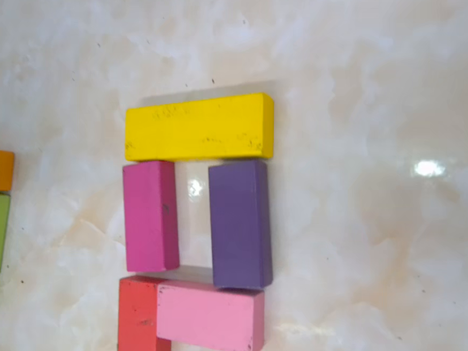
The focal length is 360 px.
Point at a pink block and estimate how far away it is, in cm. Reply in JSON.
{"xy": [207, 317], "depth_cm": 19.3}
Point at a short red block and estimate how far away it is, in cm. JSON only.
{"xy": [143, 350], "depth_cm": 21.0}
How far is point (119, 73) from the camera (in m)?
0.24
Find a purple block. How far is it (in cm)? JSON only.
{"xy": [239, 189], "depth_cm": 18.6}
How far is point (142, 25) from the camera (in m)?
0.24
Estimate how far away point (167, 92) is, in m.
0.23
